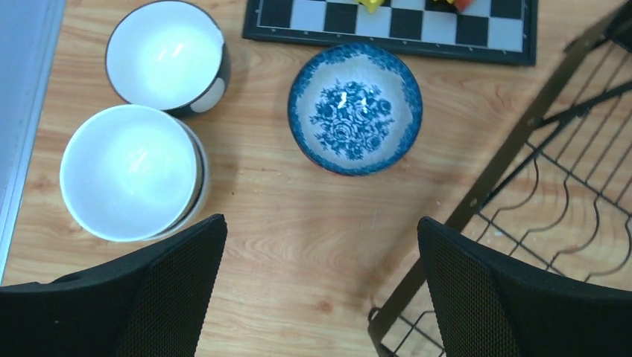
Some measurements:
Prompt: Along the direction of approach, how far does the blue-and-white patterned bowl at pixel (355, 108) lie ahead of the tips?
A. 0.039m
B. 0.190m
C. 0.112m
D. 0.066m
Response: B

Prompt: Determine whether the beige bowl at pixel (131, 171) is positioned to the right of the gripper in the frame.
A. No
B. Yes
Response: A

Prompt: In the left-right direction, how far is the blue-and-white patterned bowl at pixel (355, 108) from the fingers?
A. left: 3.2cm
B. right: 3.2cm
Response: B

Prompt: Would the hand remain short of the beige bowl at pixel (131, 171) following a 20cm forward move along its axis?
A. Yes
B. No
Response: B

